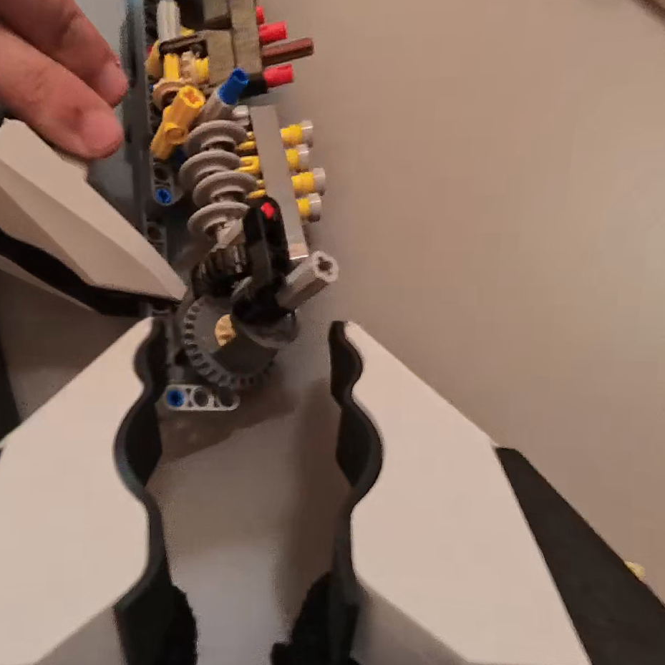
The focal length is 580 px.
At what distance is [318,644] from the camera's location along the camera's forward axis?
0.495ft

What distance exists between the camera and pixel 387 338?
6.89 inches

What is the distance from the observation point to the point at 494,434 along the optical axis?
0.530 feet

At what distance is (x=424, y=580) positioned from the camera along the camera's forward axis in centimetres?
7.1

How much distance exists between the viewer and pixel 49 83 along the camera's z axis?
0.141 meters

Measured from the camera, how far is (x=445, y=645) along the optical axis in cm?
6.3

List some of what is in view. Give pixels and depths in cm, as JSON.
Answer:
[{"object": "long lego model", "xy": [209, 115], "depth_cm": 16.2}]
